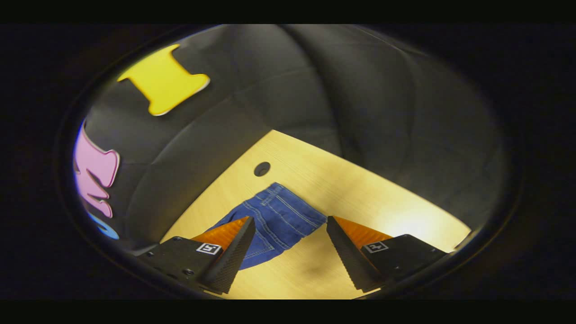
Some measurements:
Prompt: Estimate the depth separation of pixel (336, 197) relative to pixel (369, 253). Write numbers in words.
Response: one hundred eighty-one millimetres

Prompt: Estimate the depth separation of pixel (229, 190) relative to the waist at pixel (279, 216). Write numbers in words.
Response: one hundred nine millimetres

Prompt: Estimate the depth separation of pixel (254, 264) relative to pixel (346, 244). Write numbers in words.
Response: one hundred twenty-four millimetres

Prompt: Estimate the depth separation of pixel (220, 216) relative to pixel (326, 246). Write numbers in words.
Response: one hundred thirty-six millimetres

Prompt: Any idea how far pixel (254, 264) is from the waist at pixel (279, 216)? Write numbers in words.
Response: one hundred twenty-nine millimetres

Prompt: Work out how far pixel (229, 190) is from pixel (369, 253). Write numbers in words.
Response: three hundred seventy-four millimetres

